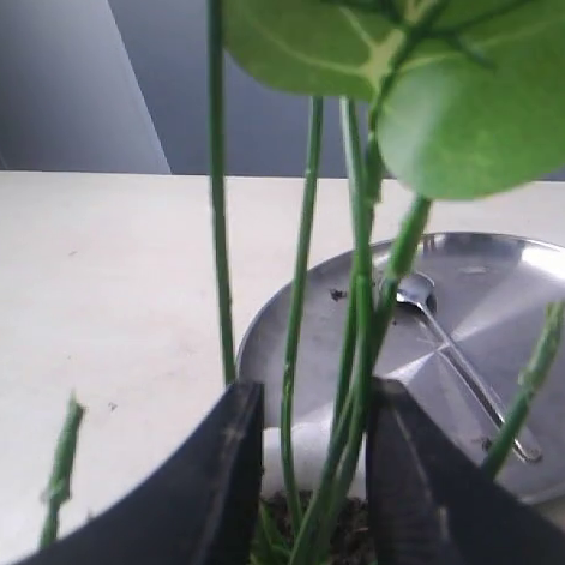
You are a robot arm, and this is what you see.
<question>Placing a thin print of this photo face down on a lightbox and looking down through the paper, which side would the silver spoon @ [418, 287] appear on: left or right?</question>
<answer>left</answer>
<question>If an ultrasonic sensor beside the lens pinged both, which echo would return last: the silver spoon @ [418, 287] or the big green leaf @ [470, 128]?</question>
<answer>the silver spoon</answer>
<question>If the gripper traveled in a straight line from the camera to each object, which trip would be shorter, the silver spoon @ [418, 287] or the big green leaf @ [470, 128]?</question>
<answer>the big green leaf</answer>
